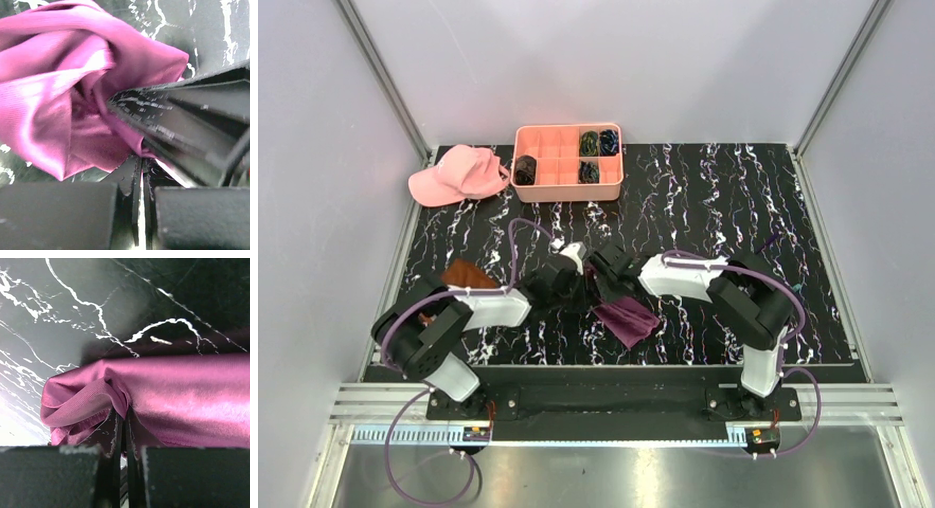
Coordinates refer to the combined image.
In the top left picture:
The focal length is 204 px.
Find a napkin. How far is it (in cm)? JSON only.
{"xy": [46, 99], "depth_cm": 9.7}
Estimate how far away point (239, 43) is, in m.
0.19
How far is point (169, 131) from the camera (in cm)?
9.4
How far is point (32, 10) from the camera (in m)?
0.10
